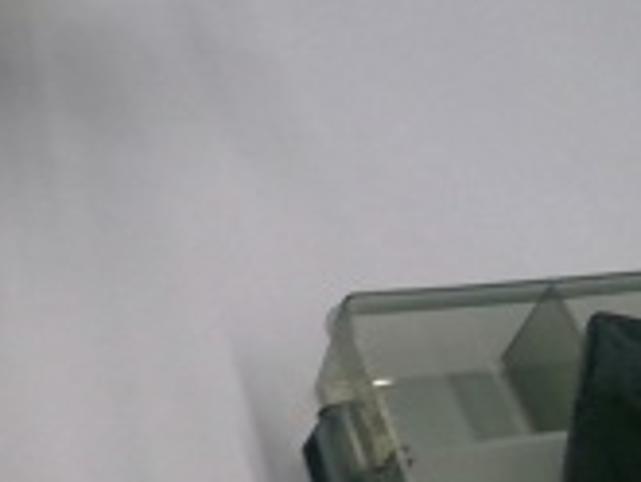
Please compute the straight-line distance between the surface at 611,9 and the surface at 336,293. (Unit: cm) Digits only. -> 26.0
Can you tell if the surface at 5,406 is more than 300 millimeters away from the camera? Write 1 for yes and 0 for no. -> 0
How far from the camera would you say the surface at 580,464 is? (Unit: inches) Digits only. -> 3.9
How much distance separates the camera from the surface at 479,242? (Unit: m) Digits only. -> 0.323
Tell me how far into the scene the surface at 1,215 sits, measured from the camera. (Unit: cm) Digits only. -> 27.8
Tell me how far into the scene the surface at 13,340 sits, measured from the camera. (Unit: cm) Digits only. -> 24.5
